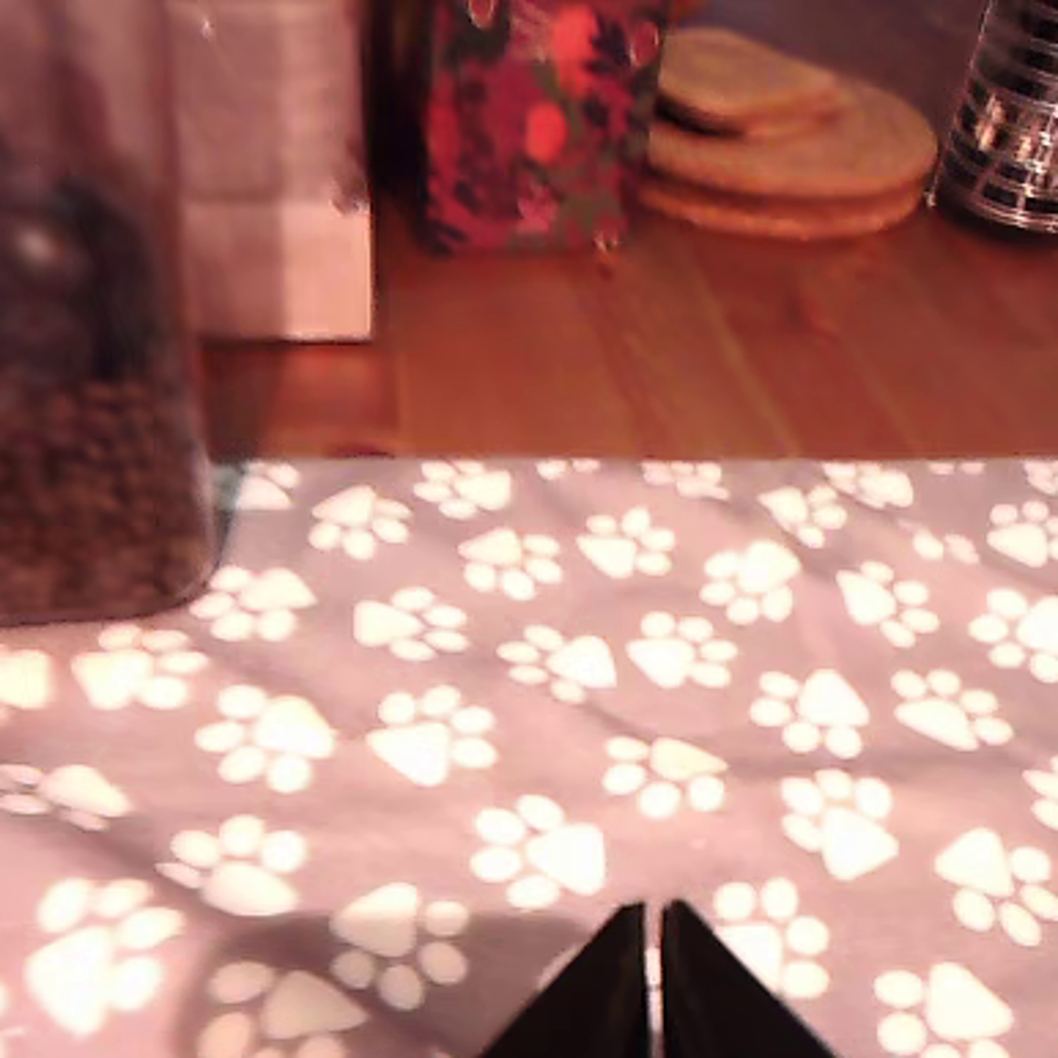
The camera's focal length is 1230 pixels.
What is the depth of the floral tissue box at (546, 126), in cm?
51.8
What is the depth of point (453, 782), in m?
0.31
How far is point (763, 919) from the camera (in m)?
0.29
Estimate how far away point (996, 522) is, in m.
0.42
